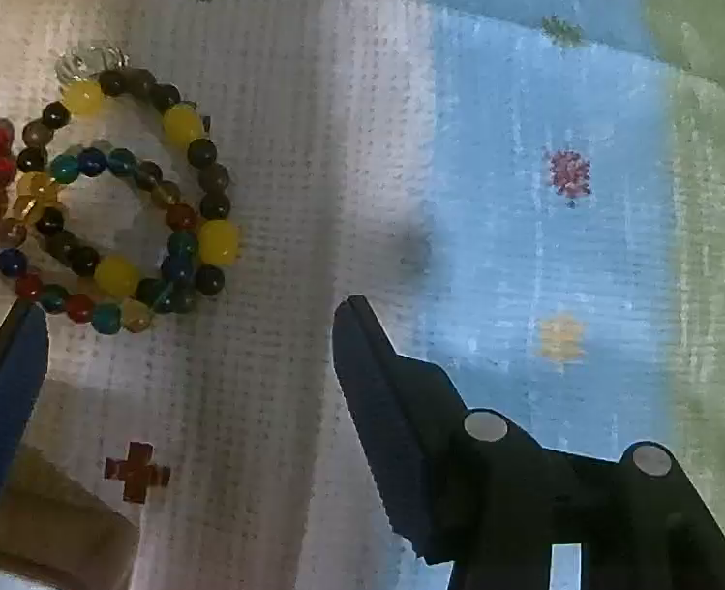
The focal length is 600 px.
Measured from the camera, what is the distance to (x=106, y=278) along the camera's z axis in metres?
0.170

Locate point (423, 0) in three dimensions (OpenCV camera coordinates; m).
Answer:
(0.028, -0.109, 0.208)

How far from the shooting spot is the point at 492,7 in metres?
0.216

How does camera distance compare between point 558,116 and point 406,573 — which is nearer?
point 406,573

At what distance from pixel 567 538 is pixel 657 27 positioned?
247mm

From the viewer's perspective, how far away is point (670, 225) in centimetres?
22.2

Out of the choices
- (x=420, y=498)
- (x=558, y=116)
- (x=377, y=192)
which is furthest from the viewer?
(x=558, y=116)

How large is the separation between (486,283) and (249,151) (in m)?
0.090

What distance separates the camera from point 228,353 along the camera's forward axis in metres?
0.177

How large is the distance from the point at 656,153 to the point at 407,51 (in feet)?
0.382

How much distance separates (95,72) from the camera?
0.178m

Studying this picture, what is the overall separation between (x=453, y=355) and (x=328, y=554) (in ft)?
0.239

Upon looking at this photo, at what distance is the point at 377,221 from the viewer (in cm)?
19.2

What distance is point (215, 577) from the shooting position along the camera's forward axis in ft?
0.539

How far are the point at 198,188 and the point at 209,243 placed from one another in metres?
0.020

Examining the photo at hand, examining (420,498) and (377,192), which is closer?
(420,498)

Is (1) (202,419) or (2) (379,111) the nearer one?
(1) (202,419)

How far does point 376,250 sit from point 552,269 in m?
0.066

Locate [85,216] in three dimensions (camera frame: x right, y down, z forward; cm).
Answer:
(-8.7, -2.3, 17.3)

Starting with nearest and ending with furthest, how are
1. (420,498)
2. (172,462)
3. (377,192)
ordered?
(420,498)
(172,462)
(377,192)

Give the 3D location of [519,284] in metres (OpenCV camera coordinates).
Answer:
(0.054, -0.002, 0.201)

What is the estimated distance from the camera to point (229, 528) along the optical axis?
0.552ft

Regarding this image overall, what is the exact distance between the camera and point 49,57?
176 mm
